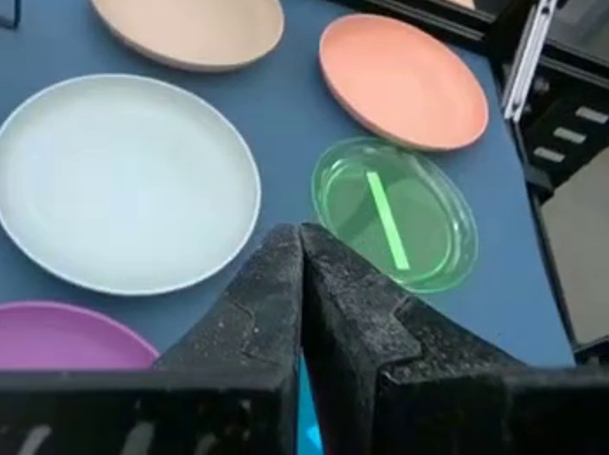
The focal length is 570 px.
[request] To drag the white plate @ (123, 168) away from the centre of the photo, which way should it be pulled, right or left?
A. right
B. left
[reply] B. left
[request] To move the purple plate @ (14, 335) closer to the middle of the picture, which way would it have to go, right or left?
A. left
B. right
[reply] B. right
